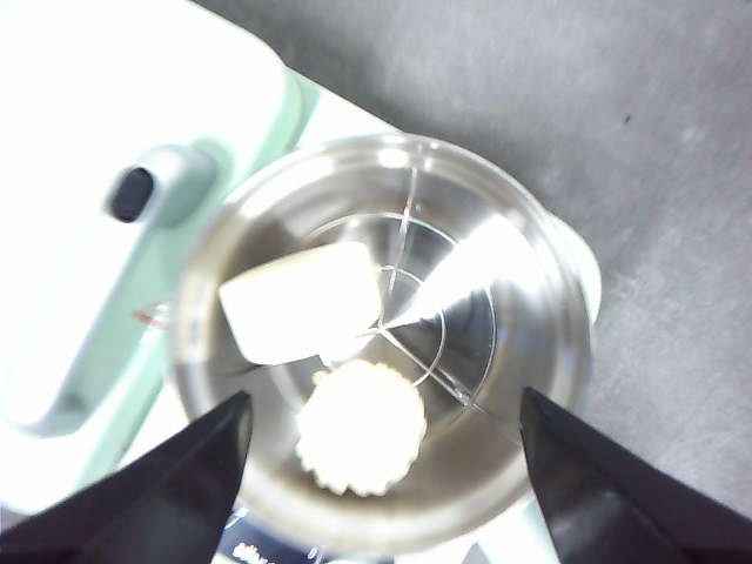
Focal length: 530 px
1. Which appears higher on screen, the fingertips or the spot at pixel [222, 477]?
the fingertips
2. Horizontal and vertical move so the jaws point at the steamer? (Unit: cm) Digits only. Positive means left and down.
[-4.6, -1.9]
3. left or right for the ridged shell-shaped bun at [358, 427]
left
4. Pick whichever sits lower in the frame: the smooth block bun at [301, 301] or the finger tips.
the finger tips
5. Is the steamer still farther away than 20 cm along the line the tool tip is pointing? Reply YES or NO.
NO
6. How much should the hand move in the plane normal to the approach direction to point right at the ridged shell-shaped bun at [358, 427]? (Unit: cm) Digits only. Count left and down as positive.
[1.2, 6.3]
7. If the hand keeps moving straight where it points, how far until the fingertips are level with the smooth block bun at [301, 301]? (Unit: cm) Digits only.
7.7
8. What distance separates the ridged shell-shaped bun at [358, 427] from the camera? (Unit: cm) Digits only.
21.7
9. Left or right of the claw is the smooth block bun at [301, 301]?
left
